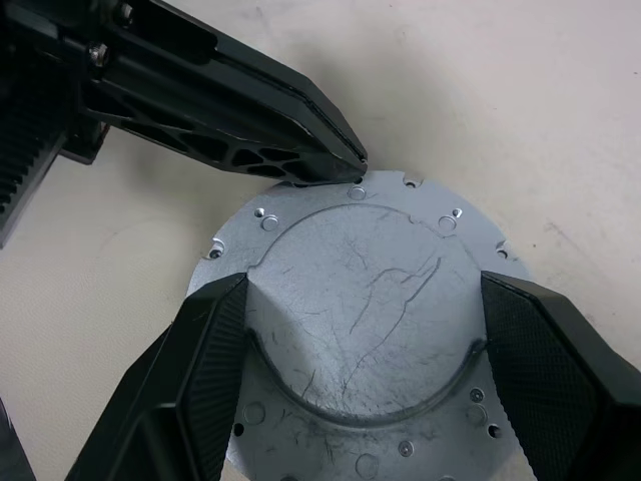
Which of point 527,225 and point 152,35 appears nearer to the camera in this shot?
point 152,35

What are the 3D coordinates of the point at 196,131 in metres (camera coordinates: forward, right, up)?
(0.094, -0.028, 0.026)

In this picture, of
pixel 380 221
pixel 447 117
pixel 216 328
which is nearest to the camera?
pixel 216 328

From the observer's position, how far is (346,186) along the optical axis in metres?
0.112

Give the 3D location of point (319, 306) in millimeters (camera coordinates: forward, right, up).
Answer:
(98, 1, -16)

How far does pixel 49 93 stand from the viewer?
0.089m

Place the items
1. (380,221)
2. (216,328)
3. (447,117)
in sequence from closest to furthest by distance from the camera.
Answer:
(216,328), (380,221), (447,117)

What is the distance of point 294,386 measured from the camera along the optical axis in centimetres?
9.0

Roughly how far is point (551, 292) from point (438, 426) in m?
0.037

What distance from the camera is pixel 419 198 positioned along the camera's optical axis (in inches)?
4.35

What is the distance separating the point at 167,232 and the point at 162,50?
2.56 inches

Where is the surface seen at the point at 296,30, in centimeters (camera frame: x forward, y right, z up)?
(18.0, -0.9, 9.6)

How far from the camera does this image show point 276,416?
88 mm

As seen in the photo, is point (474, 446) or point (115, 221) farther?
point (115, 221)

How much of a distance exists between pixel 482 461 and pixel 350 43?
0.165m

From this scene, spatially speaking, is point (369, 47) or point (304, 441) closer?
point (304, 441)

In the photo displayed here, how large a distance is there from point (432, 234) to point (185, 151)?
70 mm

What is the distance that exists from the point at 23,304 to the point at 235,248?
0.266 ft

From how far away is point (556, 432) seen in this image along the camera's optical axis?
0.213 ft

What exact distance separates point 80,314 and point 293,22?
0.151 metres

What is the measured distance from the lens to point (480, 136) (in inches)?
5.95

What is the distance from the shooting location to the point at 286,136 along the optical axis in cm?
10.0

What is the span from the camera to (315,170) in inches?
4.33
